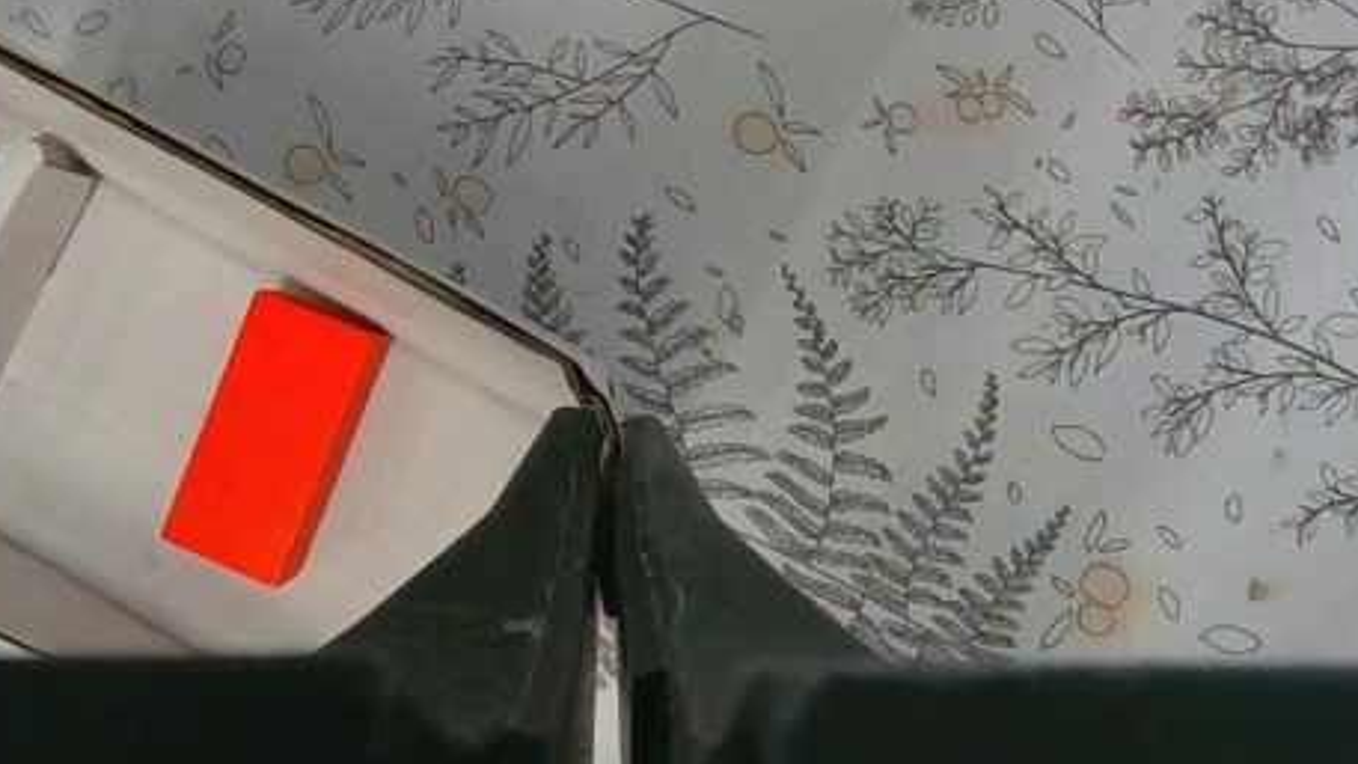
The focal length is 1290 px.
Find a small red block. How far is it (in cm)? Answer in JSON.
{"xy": [310, 355], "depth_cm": 23.6}
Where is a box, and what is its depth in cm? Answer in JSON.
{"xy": [22, 444], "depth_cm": 25.6}
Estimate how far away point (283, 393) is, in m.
0.24
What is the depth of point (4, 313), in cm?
24.8
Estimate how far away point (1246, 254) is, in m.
0.24
